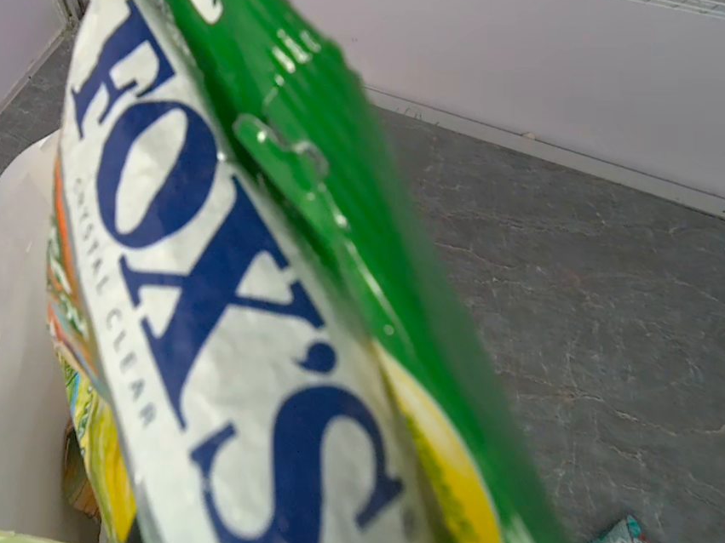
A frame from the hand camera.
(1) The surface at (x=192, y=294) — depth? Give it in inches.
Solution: 2.5 in
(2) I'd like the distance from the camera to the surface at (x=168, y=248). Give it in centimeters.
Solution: 6.5 cm
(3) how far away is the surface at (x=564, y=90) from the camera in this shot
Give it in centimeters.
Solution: 60.3 cm
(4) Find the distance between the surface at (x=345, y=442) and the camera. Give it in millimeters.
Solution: 63 mm
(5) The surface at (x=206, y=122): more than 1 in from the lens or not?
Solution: yes
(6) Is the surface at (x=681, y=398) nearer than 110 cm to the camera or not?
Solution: yes
